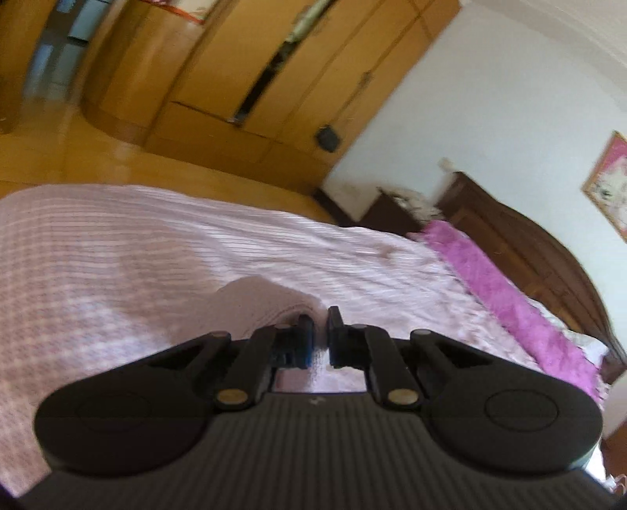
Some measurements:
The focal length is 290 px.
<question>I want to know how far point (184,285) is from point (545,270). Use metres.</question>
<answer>2.180m</answer>
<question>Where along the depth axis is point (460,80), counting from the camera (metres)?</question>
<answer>2.004m</answer>
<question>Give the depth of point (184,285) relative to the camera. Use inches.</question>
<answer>9.9in</answer>
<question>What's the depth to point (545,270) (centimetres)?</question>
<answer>157.9cm</answer>
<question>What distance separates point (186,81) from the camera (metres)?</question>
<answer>1.280m</answer>
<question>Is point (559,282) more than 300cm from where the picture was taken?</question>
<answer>No</answer>
